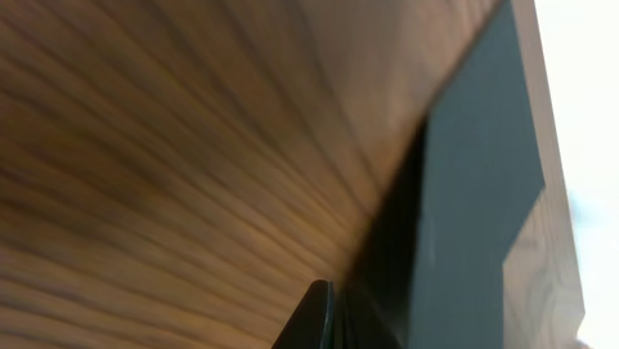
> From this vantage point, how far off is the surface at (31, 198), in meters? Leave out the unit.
0.092
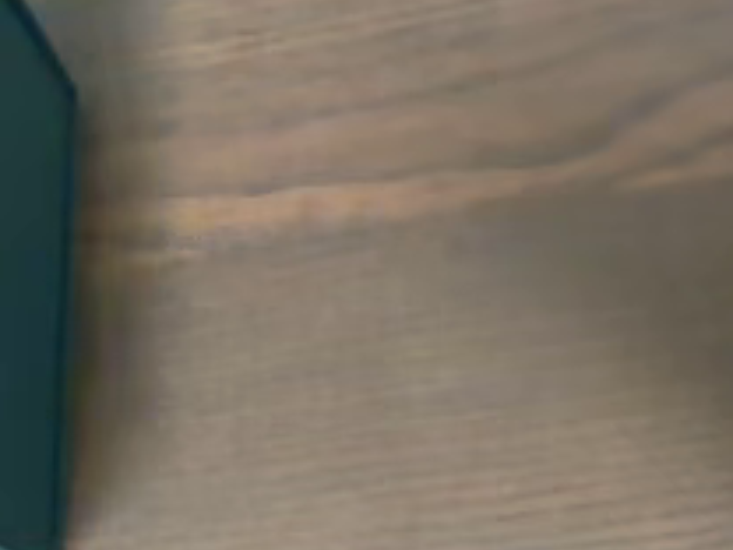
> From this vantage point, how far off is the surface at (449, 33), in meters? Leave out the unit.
0.420
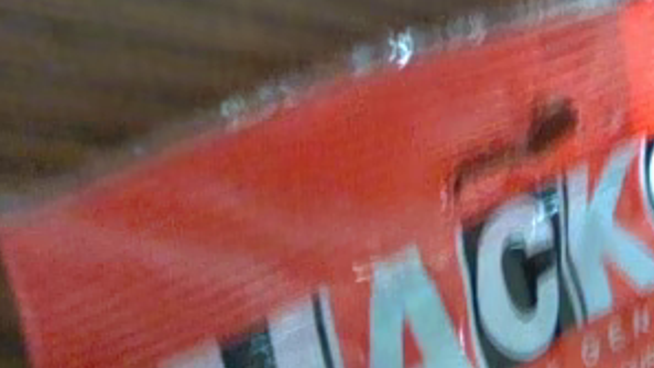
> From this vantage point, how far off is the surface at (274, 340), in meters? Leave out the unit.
0.070
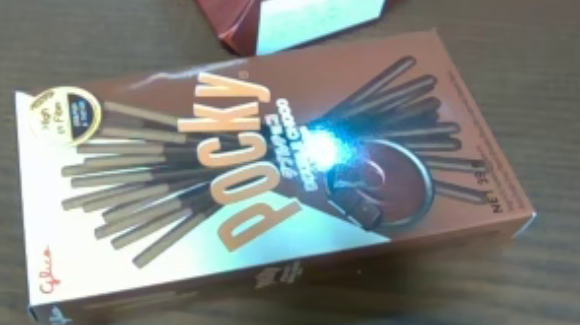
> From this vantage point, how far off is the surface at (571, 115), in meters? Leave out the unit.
0.255
